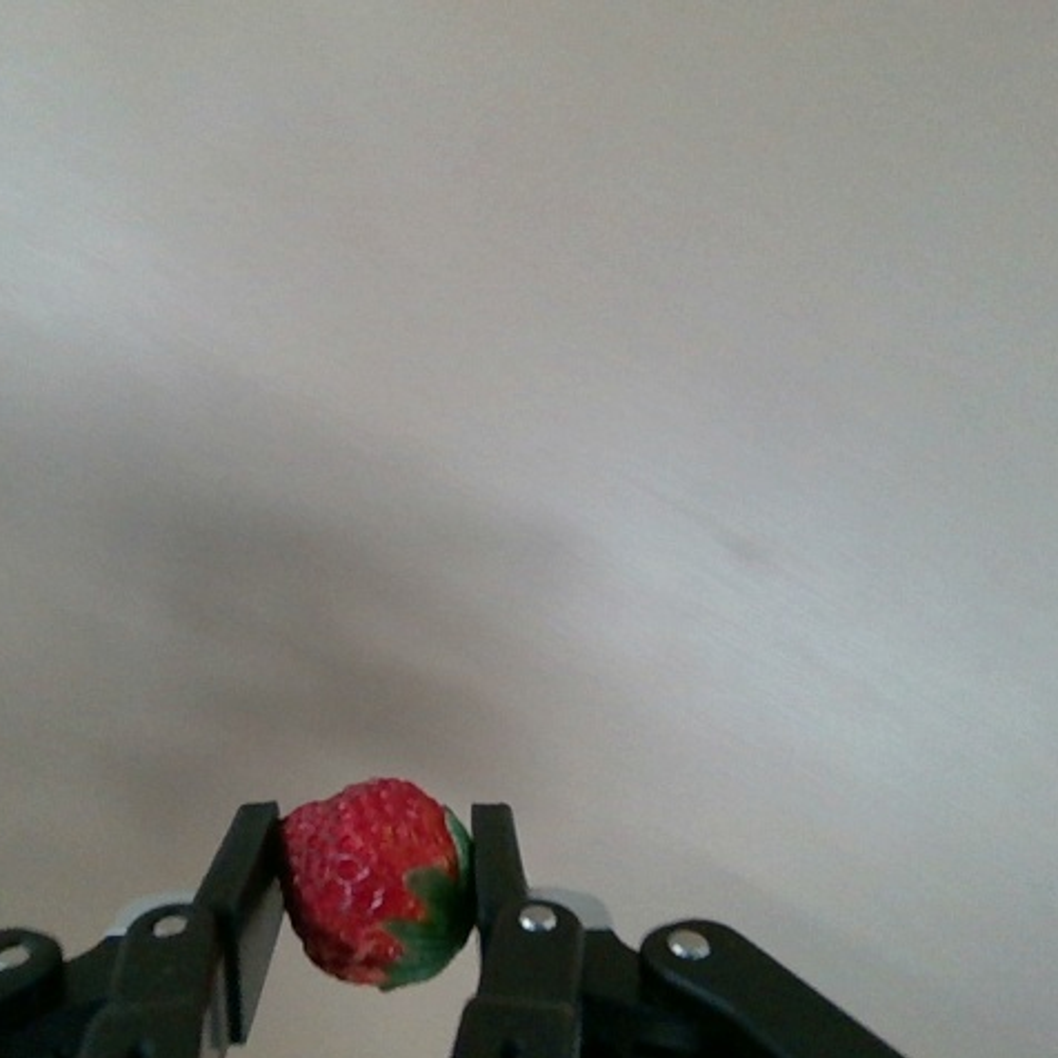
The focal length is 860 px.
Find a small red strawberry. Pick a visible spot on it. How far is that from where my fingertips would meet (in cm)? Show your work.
Where the fingertips would meet: pixel (375, 850), depth ≈ 16.4 cm
Small red strawberry: pixel (378, 905), depth ≈ 13.3 cm
Ahead = object depth - fingertip depth = 13.3 - 16.4 = -3.1 cm
Right of the fingertips ≈ 0.3 cm
Down from the fingertips ≈ -0.3 cm
Straight-line distance = √(ahead² + right² + down²) = √((-3.1)² + 0.3² + (-0.3)²) = 3.1 cm
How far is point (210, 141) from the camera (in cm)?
26.1
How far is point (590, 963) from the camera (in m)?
0.113
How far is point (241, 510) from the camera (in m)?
0.259
